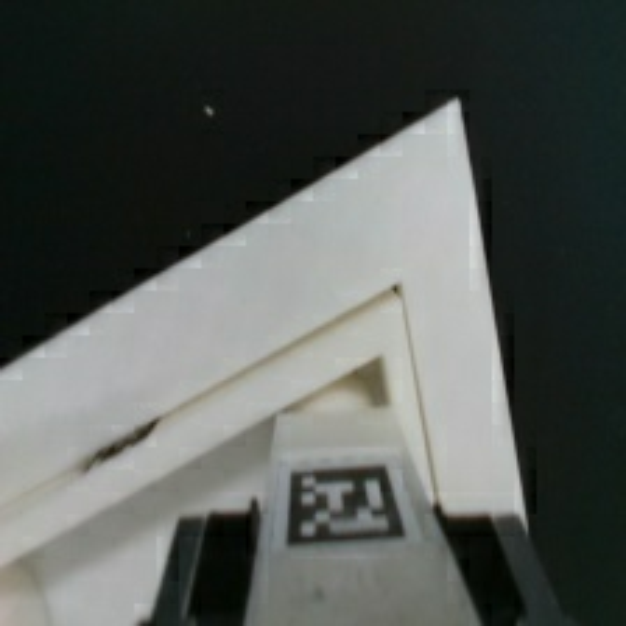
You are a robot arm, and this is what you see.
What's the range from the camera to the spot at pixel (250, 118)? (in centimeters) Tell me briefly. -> From the viewpoint of this photo, the spot at pixel (250, 118) is 13.9cm away.
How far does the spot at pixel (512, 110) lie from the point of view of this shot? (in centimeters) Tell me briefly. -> Measured from the camera, the spot at pixel (512, 110) is 13.4cm away.
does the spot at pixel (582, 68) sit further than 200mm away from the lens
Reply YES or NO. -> NO
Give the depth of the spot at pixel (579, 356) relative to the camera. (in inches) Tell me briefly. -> The distance between the lens and the spot at pixel (579, 356) is 5.5in.
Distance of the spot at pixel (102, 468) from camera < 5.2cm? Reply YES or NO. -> NO
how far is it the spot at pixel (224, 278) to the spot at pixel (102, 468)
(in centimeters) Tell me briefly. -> As the crow flies, the spot at pixel (224, 278) to the spot at pixel (102, 468) is 4.6cm.
